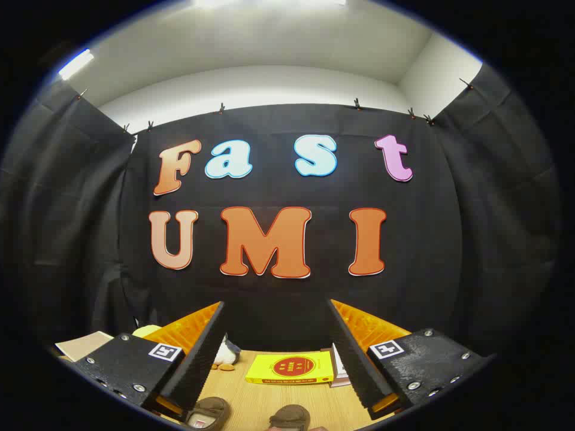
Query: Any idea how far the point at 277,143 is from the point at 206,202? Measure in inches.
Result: 18.5
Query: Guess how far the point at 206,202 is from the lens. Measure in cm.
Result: 86.8
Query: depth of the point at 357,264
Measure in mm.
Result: 764
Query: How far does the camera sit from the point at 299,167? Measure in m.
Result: 0.863
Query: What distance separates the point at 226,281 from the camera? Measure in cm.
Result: 79.2
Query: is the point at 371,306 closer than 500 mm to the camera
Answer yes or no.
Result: no
